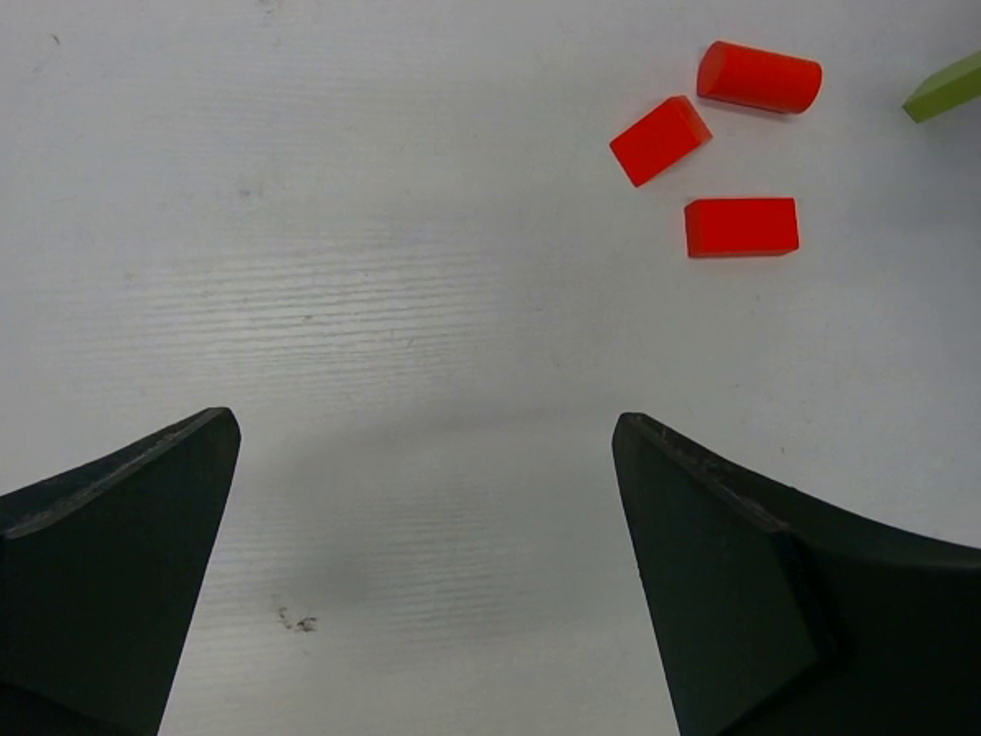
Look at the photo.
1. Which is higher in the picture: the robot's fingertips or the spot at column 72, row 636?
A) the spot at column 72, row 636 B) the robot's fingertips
B
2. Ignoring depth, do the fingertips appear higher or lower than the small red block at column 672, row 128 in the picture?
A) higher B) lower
B
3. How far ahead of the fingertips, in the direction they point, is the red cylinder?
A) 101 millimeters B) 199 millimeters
B
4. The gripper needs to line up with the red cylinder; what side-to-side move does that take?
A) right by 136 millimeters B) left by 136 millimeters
A
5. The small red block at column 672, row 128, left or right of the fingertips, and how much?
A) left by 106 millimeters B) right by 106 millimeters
B
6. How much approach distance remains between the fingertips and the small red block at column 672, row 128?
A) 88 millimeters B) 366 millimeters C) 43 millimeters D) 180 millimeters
D
